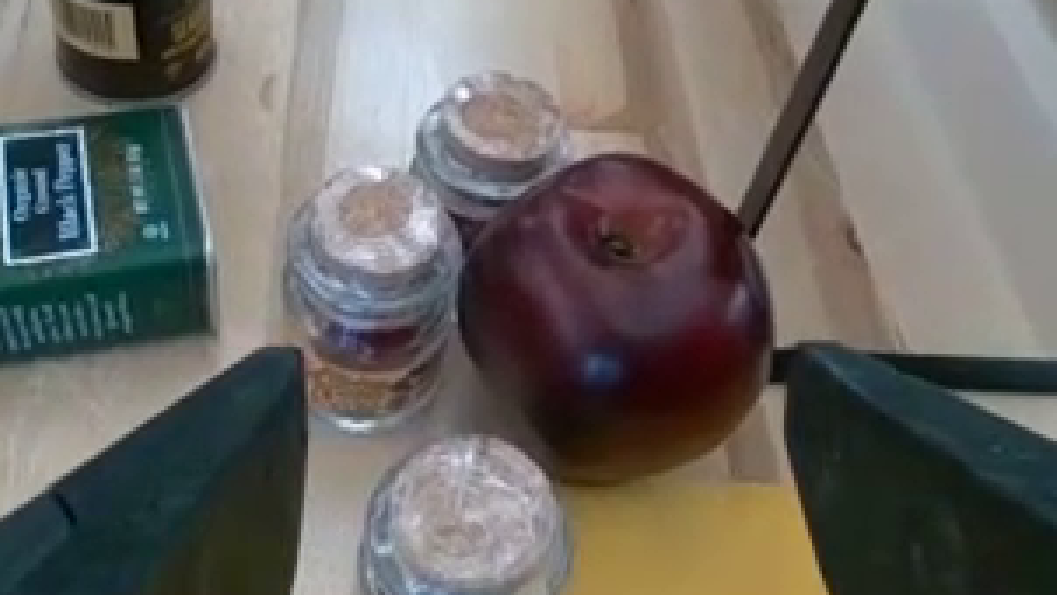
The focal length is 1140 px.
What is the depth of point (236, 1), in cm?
38.3
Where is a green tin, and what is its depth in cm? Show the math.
Pixel: (33, 250)
Opposite edges: (14, 126), (41, 356)
Size in the image = sqrt((41 - 14)^2 + (356 - 126)^2) = 232 px
Physical size: about 5.9 cm
Depth = focal length * physical size / size in the image = 1140 * 5.9 / 232 = 29.0 cm
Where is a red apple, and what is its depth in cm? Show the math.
Pixel: (614, 309)
Opposite edges: (533, 189), (714, 447)
Size in the image = sqrt((714 - 533)^2 + (447 - 189)^2) = 315 px
Physical size: about 6.7 cm
Depth = focal length * physical size / size in the image = 1140 * 6.7 / 315 = 24.2 cm
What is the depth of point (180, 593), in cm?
7.2
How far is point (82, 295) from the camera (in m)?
0.268
